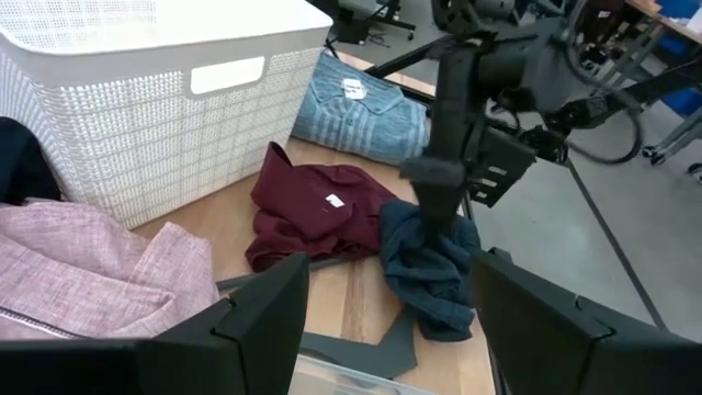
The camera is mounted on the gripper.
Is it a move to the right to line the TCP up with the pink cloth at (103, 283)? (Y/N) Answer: N.
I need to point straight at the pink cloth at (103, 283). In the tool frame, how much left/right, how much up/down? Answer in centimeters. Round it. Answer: Left: 20 centimeters; down: 10 centimeters.
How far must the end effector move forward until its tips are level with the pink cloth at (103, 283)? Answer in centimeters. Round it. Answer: About 13 centimeters.
